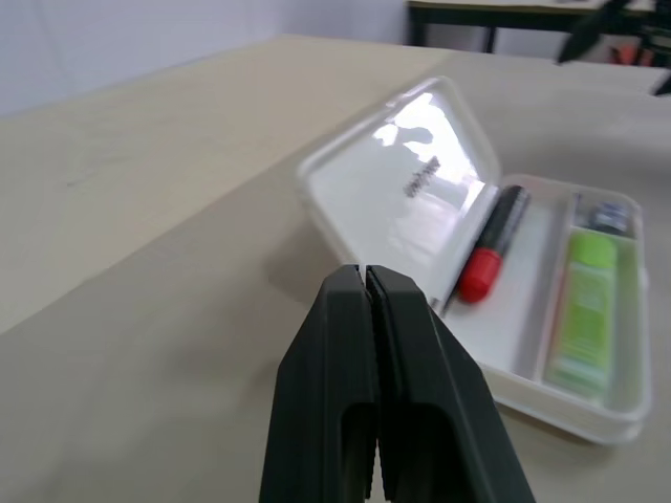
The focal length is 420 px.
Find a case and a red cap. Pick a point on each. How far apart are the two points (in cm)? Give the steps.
Case: pixel (399, 189), depth ≈ 21.3 cm
Red cap: pixel (483, 266), depth ≈ 21.7 cm
Offset in the image plane ≈ 6.0 cm
Depth offset = 21.7 - 21.3 = 0.4 cm
Straight-line distance = sqrt(offset in the image plane^2 + depth offset^2) = sqrt(6.0^2 + 0.4^2) = 6.0 cm
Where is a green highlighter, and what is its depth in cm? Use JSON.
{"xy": [579, 367], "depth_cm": 16.9}
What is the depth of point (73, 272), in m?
0.25
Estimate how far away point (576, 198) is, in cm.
28.4
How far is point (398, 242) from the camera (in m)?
0.20
